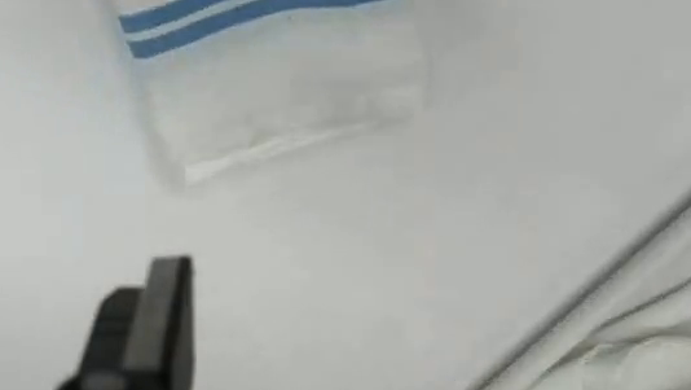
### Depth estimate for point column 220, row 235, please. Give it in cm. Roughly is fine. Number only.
59

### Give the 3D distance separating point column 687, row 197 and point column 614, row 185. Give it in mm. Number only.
55

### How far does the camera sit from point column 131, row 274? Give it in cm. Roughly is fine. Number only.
60

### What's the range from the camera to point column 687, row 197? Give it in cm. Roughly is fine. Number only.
64

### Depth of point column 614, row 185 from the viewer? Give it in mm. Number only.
628

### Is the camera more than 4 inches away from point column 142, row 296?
yes

